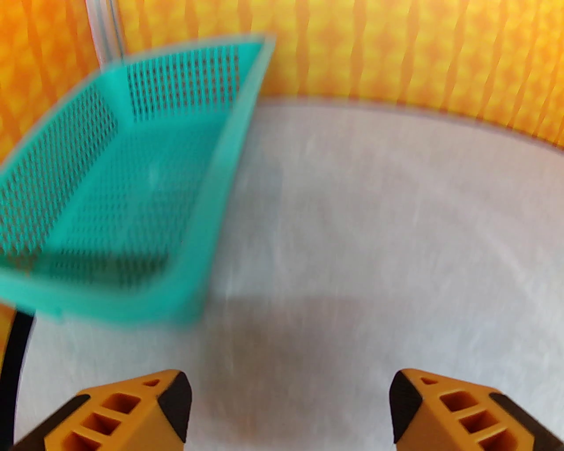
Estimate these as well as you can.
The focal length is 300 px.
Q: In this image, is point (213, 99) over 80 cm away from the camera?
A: no
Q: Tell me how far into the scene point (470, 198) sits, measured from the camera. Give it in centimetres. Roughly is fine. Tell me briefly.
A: Point (470, 198) appears at a camera distance of 26 cm.
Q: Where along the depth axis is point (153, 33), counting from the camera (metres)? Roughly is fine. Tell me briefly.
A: In this image, the depth of point (153, 33) is roughly 0.31 m.
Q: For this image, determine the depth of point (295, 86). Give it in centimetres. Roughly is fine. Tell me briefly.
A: The camera is separated from point (295, 86) by 39 cm.
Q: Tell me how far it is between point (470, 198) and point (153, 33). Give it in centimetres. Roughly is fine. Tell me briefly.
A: The real-world distance between point (470, 198) and point (153, 33) is approximately 46 cm.
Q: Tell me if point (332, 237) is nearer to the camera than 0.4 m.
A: yes
